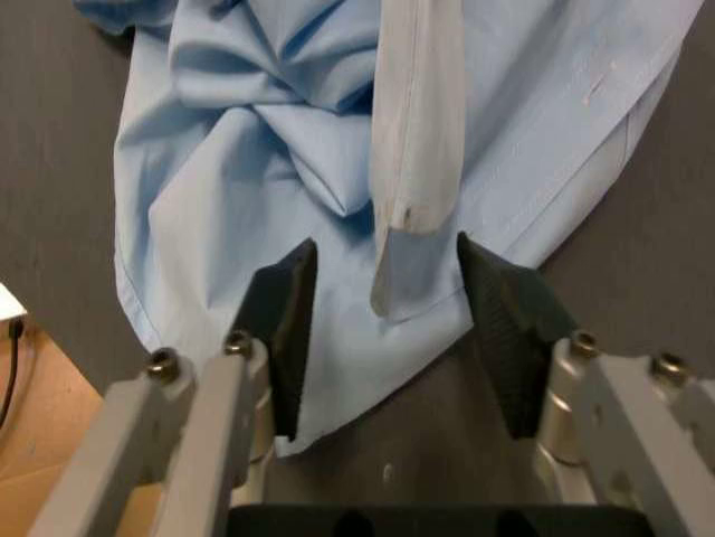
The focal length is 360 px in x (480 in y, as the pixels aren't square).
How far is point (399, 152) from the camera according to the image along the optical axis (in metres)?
0.12

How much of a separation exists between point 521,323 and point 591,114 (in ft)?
0.38

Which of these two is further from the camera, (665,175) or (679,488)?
(665,175)

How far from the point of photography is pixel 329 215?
0.584 ft

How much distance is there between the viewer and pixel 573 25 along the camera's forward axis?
0.17 m

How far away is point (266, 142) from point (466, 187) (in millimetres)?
98

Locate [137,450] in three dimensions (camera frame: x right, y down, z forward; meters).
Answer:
(-0.041, 0.026, 0.069)

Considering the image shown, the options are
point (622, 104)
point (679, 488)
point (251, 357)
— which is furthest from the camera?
point (622, 104)

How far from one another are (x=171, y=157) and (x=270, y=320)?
128 millimetres

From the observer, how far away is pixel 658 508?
0.190ft

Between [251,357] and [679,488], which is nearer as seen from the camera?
[679,488]

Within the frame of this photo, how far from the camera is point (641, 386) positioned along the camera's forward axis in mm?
71

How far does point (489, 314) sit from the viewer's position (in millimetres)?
114

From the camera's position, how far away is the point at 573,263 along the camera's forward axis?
0.585 ft

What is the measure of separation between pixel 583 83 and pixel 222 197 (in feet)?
0.57

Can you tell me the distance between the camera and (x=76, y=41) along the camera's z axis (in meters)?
0.22

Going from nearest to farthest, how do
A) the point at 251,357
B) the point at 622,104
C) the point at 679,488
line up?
the point at 679,488 → the point at 251,357 → the point at 622,104

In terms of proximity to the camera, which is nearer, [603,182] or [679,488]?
[679,488]

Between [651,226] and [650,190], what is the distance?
14 millimetres

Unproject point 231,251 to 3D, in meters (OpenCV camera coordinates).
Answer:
(-0.057, -0.007, 0.169)

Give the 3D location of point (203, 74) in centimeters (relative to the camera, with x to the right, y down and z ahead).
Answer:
(-7.3, -7.2, 17.6)

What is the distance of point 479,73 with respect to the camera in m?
0.15

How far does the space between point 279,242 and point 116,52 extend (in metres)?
0.15
